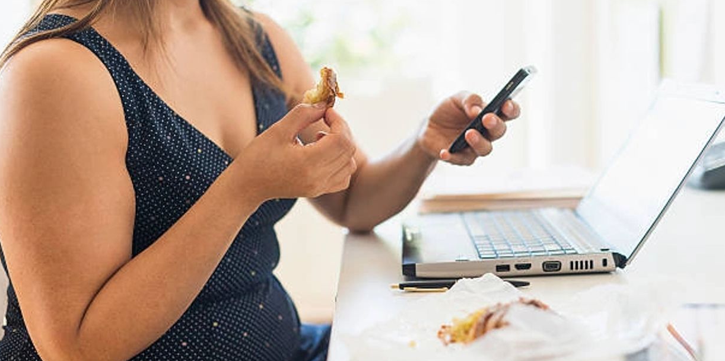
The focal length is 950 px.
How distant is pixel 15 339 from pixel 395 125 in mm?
1311

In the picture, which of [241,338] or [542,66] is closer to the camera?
[241,338]

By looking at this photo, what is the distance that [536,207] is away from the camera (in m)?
1.41

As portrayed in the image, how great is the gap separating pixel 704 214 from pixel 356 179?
506 millimetres

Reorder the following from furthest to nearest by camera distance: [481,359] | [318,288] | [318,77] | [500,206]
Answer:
[318,77]
[318,288]
[500,206]
[481,359]

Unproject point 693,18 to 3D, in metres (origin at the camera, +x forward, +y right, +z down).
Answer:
(2.02, 0.70, -0.34)

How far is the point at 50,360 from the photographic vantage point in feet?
3.27

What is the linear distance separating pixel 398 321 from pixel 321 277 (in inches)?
54.8

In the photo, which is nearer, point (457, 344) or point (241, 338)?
point (457, 344)

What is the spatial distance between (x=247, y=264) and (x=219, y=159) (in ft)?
0.46

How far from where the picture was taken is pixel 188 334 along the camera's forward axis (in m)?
1.11

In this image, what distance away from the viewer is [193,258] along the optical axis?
0.98 m

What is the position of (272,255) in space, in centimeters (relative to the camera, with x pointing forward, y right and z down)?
(126, -12, 10)

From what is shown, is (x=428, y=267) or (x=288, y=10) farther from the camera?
(x=288, y=10)

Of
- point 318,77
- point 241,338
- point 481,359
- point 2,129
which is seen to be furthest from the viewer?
point 318,77

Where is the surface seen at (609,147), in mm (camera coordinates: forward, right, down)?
(2565, 666, -89)

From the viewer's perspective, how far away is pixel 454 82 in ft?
8.96

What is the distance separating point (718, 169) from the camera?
1501 millimetres

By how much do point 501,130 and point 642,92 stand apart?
4.28ft

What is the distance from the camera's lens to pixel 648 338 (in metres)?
0.76

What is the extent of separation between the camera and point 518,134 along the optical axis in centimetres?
272

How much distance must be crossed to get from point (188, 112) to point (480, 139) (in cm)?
37

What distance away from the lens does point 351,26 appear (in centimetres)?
289
